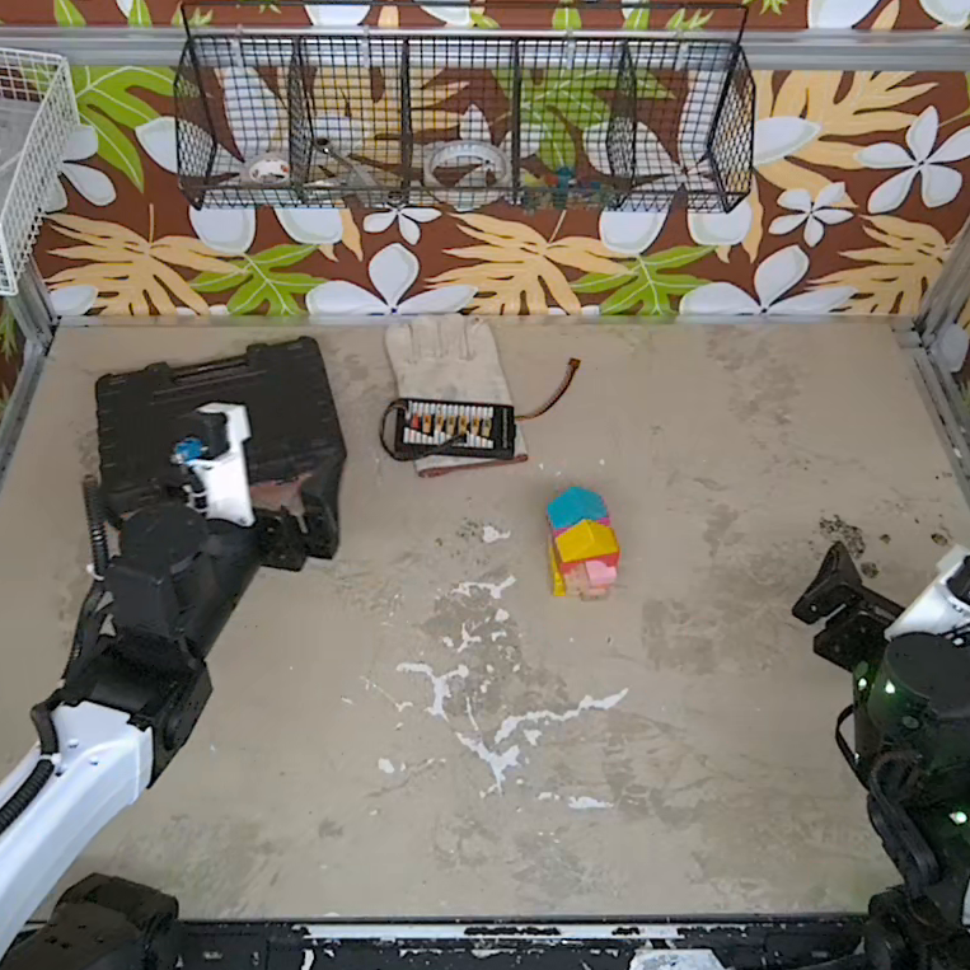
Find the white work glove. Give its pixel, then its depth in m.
(437, 357), 1.171 m
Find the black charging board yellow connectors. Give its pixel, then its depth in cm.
(409, 426), 107.8 cm
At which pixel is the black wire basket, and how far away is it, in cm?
(300, 107), 98.4 cm
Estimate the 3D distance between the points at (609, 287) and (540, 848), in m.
0.701
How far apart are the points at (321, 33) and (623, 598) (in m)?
0.654
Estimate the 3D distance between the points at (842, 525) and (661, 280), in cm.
38.3
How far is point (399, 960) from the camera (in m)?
0.773
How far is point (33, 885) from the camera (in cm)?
49.6
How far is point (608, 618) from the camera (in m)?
0.965
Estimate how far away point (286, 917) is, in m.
0.796
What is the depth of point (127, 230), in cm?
114.8
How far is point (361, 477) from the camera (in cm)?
107.1
